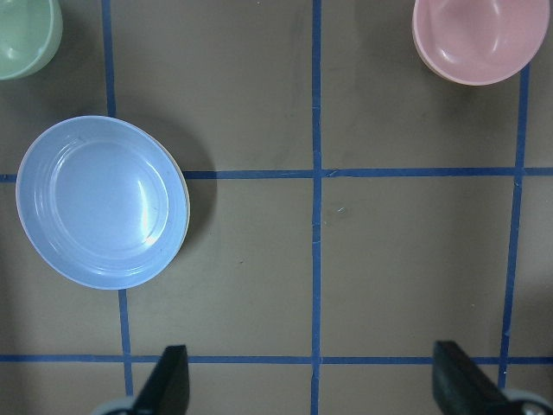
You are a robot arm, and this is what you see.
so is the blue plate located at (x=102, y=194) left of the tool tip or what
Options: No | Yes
Yes
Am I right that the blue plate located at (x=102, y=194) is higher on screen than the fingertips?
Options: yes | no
yes
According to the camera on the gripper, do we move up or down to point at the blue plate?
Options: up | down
up
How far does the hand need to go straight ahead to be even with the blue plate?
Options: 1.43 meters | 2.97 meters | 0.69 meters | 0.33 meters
0.33 meters
